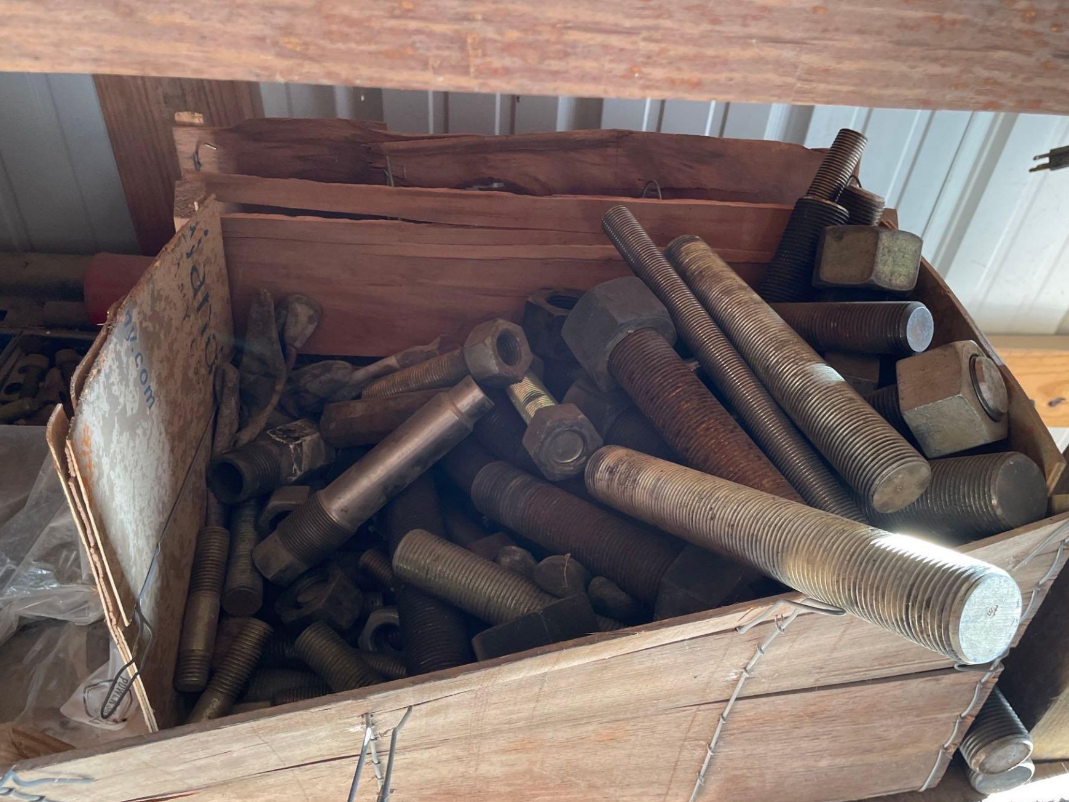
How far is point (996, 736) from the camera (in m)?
0.435
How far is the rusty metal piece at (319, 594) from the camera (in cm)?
48.3
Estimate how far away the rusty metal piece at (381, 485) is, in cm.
49.1
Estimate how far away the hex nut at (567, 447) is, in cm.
46.5
